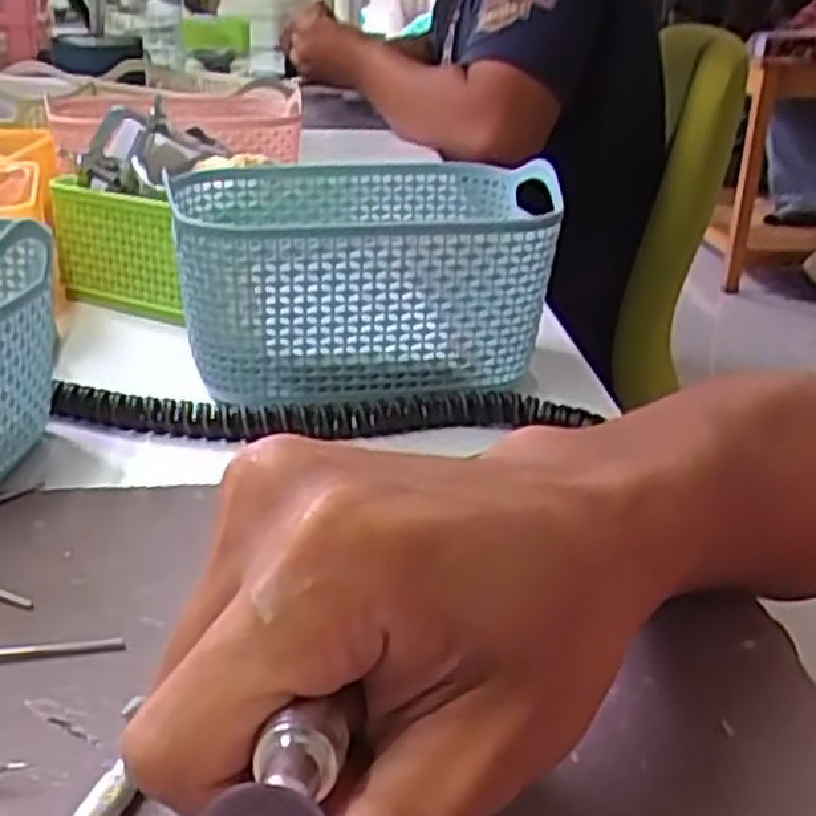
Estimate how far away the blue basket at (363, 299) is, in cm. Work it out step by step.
Edges: (180, 291), (552, 269)
Physical span: about 17.3 cm
Span in the image = sqrt((552 - 180)^2 + (291 - 269)^2) = 373 px
Focal length: about 1030 px
Depth = focal length * physical span / span in the image = 1030 * 17.3 / 373 = 47.8 cm
